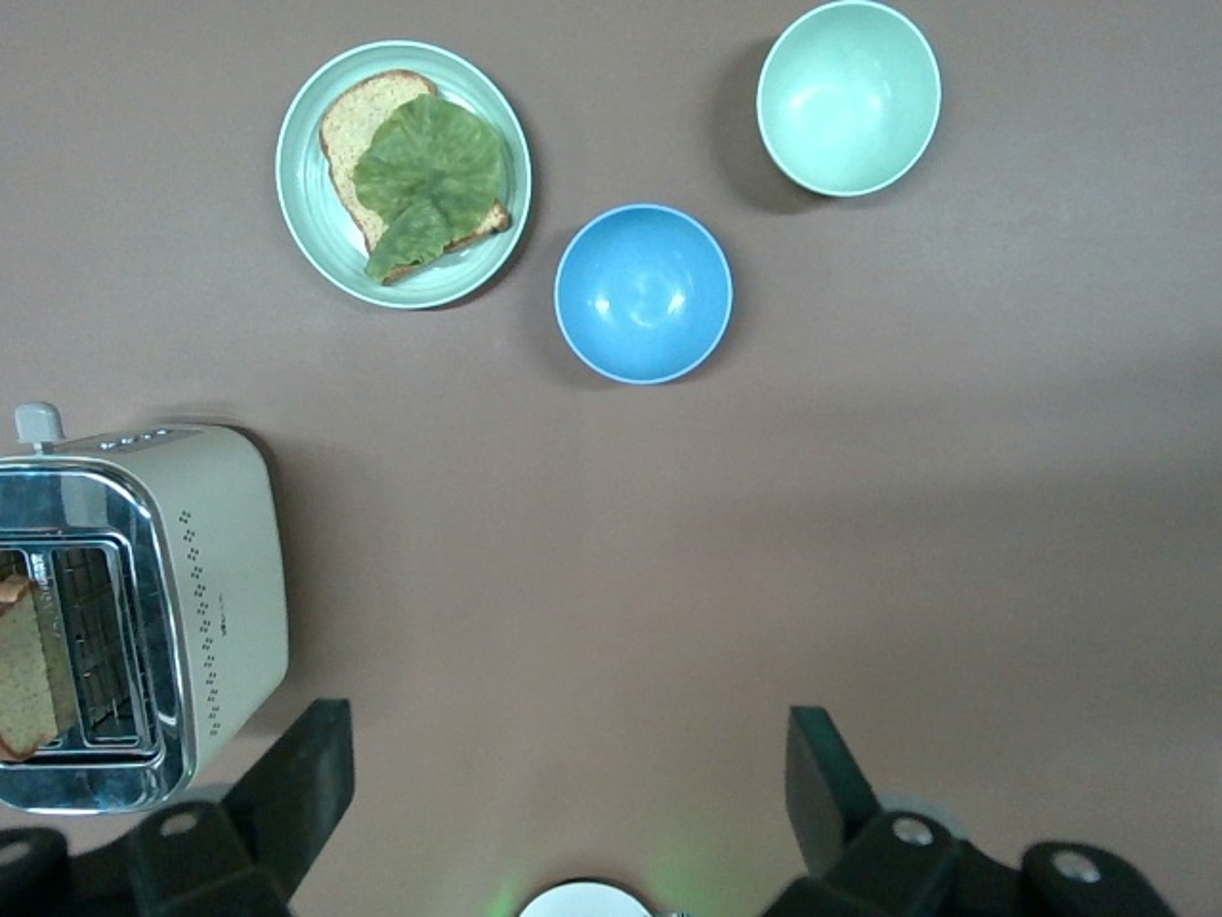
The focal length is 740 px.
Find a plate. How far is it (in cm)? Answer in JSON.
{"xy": [325, 230], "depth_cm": 59.1}
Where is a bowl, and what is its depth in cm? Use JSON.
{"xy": [850, 81], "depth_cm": 57.6}
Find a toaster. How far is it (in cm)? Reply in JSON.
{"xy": [142, 533], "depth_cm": 46.9}
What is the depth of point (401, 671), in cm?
68.1
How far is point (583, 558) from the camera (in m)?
0.661
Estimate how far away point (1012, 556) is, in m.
0.662
